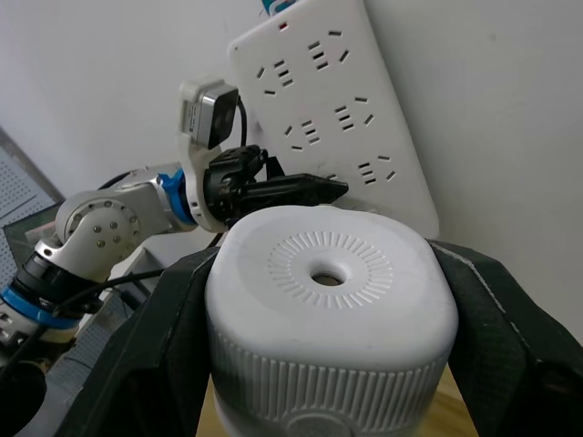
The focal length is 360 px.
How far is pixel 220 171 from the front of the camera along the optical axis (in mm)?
252

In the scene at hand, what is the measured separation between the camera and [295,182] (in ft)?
0.799

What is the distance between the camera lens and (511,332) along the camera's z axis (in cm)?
6.0

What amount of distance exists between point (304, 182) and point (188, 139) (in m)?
0.084

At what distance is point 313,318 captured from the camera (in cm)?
6.9

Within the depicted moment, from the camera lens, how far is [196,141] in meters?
0.241

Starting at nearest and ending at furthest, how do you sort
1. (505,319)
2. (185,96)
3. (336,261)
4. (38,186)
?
(505,319), (336,261), (185,96), (38,186)

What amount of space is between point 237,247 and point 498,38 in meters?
0.201

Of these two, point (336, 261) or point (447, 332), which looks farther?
point (336, 261)

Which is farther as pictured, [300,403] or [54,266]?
[54,266]

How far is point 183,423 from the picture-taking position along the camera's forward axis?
0.063m

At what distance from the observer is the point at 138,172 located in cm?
30.8

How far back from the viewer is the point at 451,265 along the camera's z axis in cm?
8.3

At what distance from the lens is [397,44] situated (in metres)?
0.231

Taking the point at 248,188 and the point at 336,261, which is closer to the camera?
the point at 336,261

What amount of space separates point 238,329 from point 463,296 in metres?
0.048

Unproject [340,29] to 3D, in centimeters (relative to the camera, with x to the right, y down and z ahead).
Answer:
(2.9, -11.3, 21.3)

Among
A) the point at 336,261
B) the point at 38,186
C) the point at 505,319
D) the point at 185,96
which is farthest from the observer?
the point at 38,186

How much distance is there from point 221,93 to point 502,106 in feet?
0.587

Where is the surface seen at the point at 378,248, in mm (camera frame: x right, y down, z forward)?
(23, 9, 93)

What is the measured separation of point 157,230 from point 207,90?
13.2cm

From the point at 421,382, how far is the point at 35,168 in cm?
141.6

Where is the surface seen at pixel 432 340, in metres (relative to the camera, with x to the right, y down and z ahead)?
(0.027, 0.024, 0.067)
